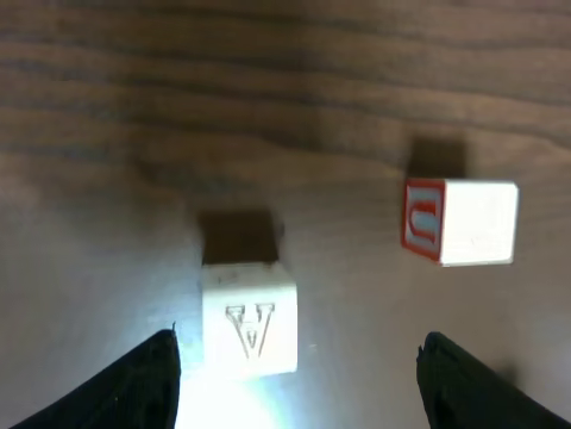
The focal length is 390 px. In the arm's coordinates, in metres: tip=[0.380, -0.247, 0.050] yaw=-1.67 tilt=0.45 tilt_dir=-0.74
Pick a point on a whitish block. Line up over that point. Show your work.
Whitish block: pixel (248, 290)
Where the gripper would land: (272, 312)
Error right in the picture ~ -0.008 m
Error up in the picture ~ 0.007 m
Picture right, in the arm's axes = (cos(yaw), sin(yaw)) = (cos(-1.67), sin(-1.67)) = (-0.099, -0.995)
Picture up, in the arm's axes = (-sin(yaw), cos(yaw)) = (0.995, -0.099)
Move = error right * picture right + error up * picture up = -0.008 * (-0.099, -0.995) + 0.007 * (0.995, -0.099) = (0.008, 0.007) m
Target = tip + move = (0.380, -0.247) + (0.008, 0.007) = (0.388, -0.240) m
Length of the move = sqrt(0.008**2 + 0.007**2) = 0.011 m
Lined up before moving (within 0.02 m)? 0.011 < 0.02, so yes
